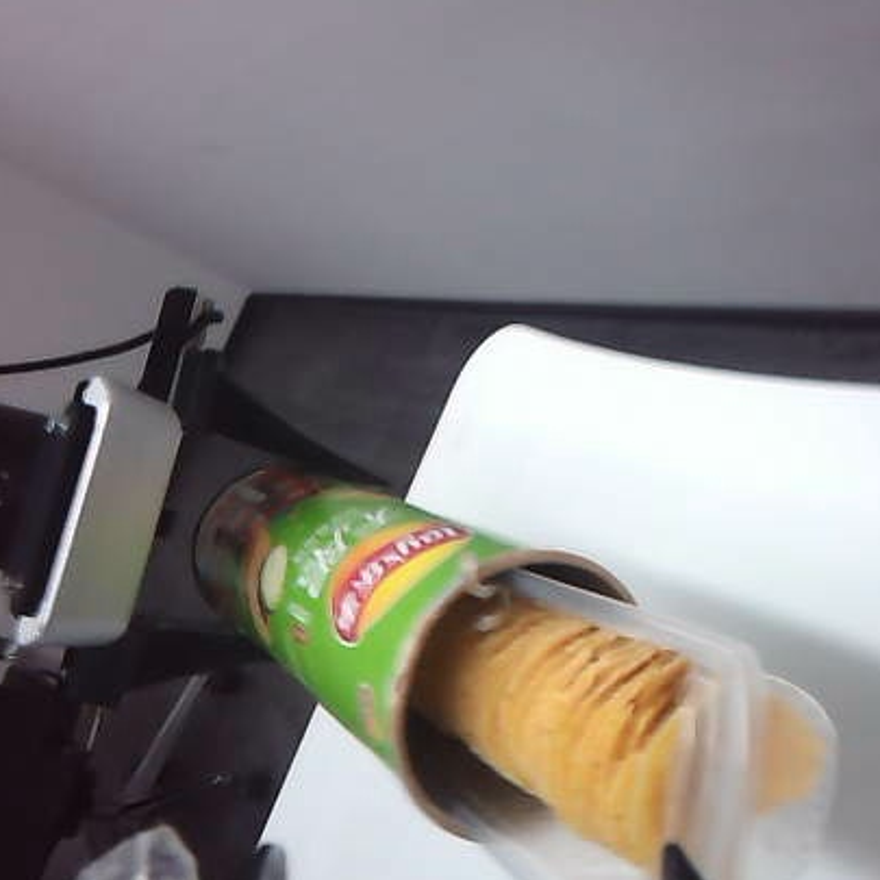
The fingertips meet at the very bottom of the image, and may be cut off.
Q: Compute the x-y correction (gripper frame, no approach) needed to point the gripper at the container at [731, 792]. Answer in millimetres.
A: 39 millimetres to the right, 64 millimetres down.
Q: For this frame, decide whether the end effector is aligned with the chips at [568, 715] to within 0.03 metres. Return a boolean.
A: False
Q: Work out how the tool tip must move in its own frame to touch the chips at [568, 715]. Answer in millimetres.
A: 9 millimetres to the right, 66 millimetres down, 84 millimetres forward.
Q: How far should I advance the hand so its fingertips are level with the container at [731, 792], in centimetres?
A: ~6.3 centimetres.
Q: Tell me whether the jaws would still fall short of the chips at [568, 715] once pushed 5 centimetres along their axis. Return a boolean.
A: True
